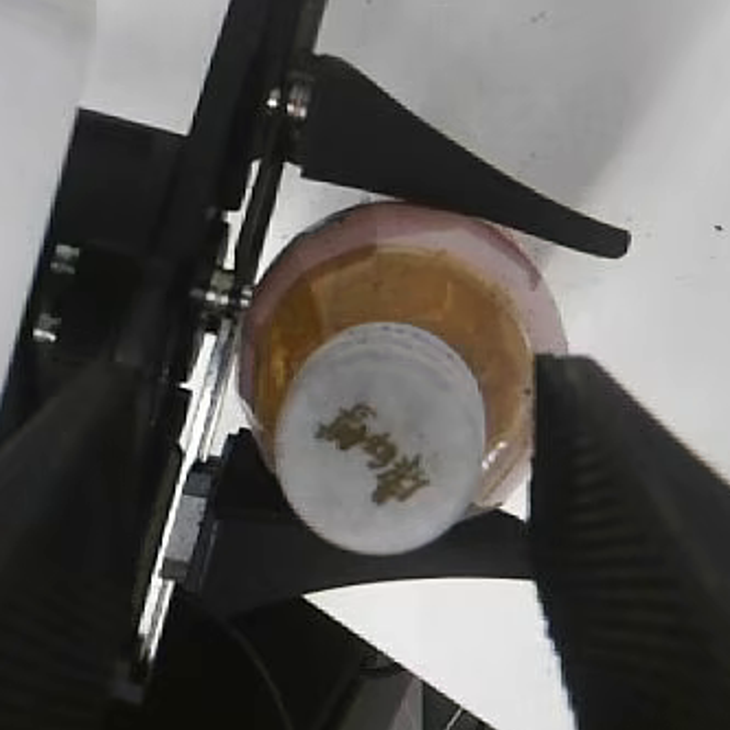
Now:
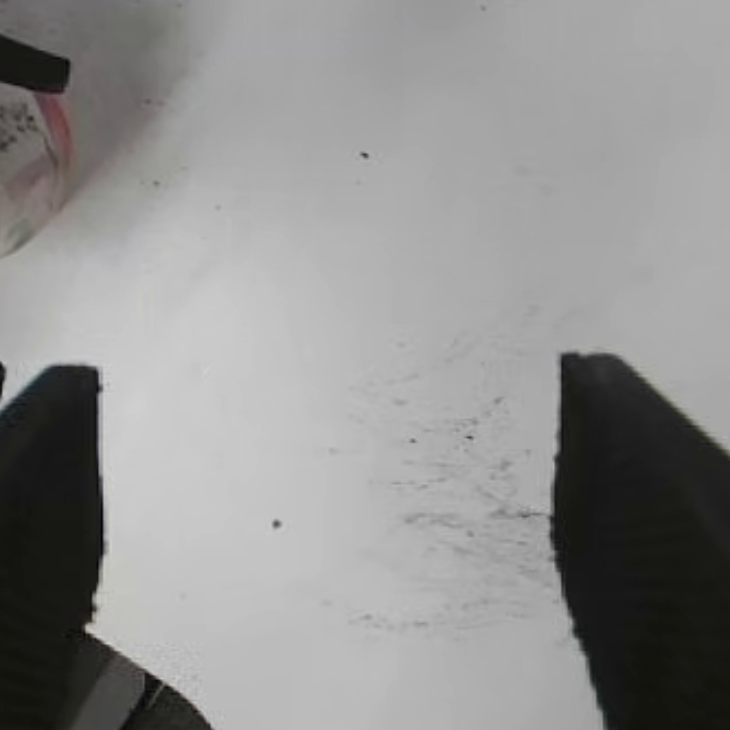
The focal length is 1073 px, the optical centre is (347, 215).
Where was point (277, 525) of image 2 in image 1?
hidden
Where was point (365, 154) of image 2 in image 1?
[721, 227]
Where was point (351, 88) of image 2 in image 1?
[705, 162]
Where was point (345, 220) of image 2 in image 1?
[703, 293]
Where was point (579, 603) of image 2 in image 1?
on the gripper
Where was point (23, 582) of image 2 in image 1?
on the gripper
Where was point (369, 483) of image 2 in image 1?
out of view
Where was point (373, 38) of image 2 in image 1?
[726, 111]
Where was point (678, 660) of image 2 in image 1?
on the gripper
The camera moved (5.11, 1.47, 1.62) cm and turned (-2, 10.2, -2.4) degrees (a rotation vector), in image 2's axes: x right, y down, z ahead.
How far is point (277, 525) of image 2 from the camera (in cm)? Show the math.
In image 1: hidden, so can't triangulate
Estimated depth ≈ 36.0 cm
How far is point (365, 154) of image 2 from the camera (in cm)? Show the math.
In image 1: (721, 227)
Lens distortion: small
With the camera's turn undone = (721, 227) rotated by (2, -10.2, 2.4) degrees = (517, 201)
Parallax in x = 517 − 365 = 152 px
Pixels from centre = 517 − 347 = 170 px
Depth = (focal length × move right − pixels from centre × move ahead) ÷ parallax = (1073 × 5.11 − 170 × 1.62) ÷ 152 = (5483.03 − 275.4) ÷ 152 = 5207.63 ÷ 152 = 34.3 cm
